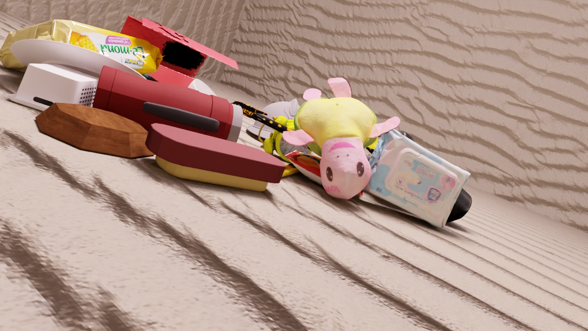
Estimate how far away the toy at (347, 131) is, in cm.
69.4
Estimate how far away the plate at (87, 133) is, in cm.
49.6
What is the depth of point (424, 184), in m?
0.763
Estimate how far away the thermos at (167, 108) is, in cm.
60.2
